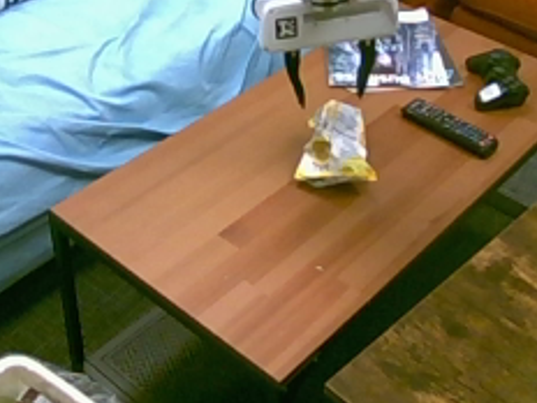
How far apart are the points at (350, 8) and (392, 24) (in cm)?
6.6
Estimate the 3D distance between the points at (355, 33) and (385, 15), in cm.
4.8
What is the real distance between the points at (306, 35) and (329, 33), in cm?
3.3
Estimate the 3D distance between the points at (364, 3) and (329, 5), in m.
0.06
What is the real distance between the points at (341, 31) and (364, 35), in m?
0.04
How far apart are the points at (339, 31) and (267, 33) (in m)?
0.10
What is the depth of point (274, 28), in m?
1.26
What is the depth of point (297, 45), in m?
1.28
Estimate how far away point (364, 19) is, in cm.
127.7
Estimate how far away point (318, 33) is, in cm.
127.6
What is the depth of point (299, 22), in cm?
126.6
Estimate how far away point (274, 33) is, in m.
1.27
